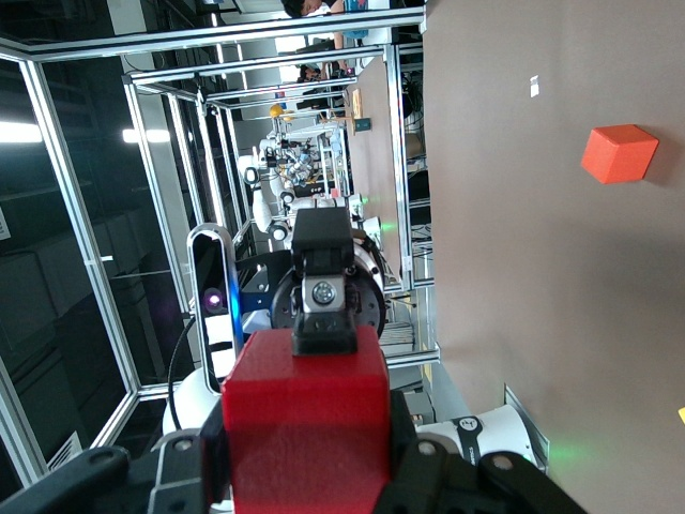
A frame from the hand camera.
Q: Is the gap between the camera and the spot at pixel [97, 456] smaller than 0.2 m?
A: Yes
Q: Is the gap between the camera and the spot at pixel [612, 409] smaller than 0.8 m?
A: Yes
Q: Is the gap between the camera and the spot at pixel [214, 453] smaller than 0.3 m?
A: Yes
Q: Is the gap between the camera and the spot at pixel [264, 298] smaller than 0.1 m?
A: No
